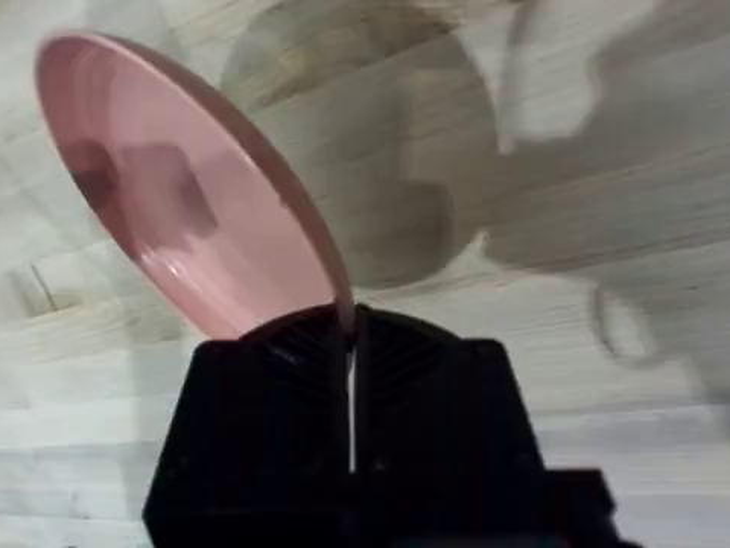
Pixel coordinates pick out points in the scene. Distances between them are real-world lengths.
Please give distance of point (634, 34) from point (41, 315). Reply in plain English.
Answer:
Straight-line distance, point (634, 34) to point (41, 315): 50.5 centimeters.
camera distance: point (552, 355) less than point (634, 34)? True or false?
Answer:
false
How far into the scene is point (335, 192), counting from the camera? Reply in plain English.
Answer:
In camera coordinates, point (335, 192) has a depth of 34.2 centimeters.
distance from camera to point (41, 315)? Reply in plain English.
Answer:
Measured from the camera, point (41, 315) is 49.7 centimeters away.
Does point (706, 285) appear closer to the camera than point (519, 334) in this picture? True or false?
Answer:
true
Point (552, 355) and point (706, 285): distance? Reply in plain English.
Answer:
Measured point to point, point (552, 355) and point (706, 285) are 8.6 centimeters apart.
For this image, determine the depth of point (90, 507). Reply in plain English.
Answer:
In this image, the depth of point (90, 507) is roughly 57.9 centimeters.
